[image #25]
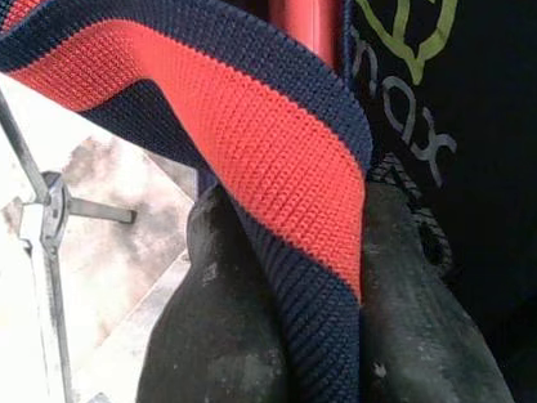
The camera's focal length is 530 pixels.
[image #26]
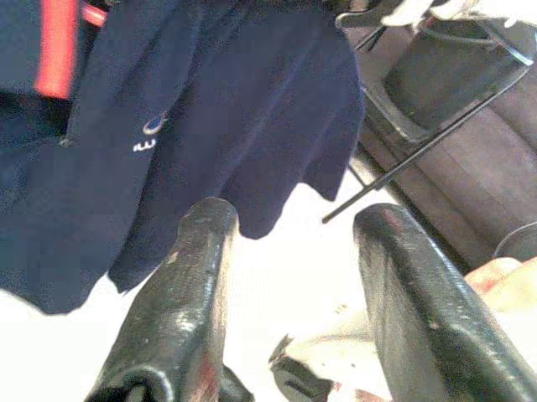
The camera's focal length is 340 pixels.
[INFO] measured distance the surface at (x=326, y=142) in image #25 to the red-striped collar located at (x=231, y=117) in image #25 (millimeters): 11
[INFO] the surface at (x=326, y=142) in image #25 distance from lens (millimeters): 56
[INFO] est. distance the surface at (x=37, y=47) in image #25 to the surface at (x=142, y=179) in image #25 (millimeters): 887
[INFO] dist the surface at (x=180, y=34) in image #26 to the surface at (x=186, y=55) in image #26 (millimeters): 11
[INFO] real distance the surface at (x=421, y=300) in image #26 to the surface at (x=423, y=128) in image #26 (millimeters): 961
